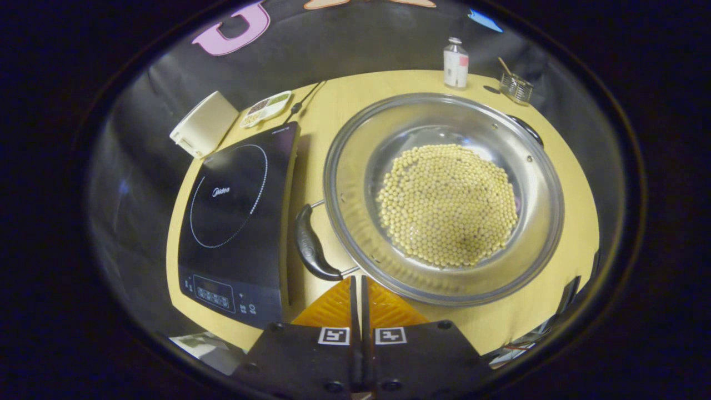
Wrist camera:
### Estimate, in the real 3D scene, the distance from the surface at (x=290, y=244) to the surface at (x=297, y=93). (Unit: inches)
roughly 19.7 inches

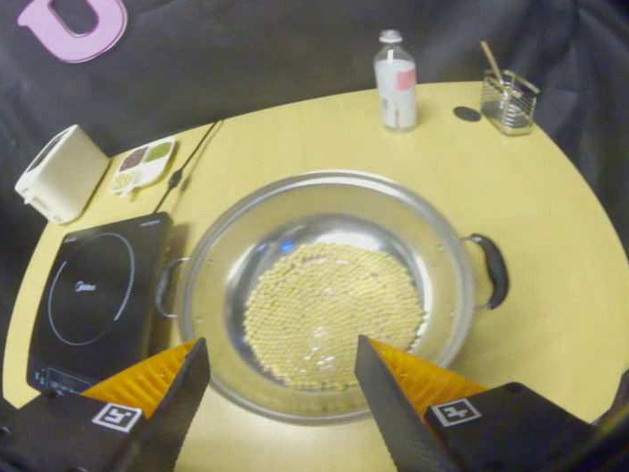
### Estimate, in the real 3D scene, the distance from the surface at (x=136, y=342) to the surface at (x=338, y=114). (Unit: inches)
roughly 21.3 inches

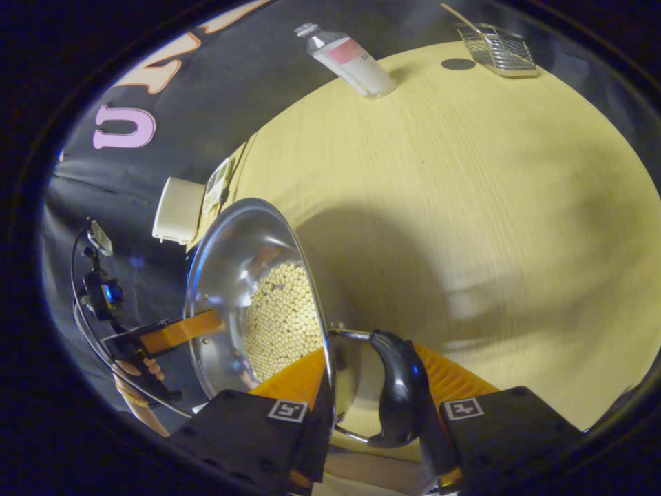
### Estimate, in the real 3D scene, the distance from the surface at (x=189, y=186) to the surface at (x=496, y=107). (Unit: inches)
roughly 34.3 inches

